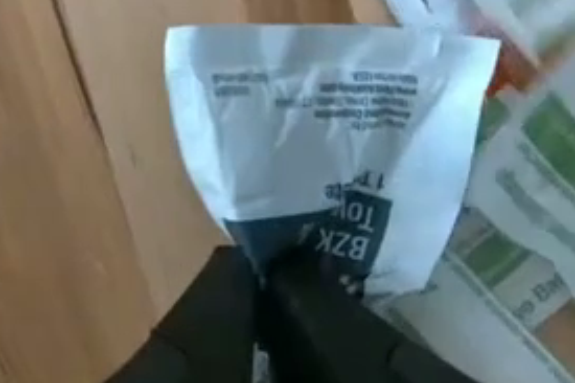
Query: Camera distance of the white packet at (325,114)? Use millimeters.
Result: Around 98 mm
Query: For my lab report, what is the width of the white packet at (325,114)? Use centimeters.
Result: Around 4.4 cm
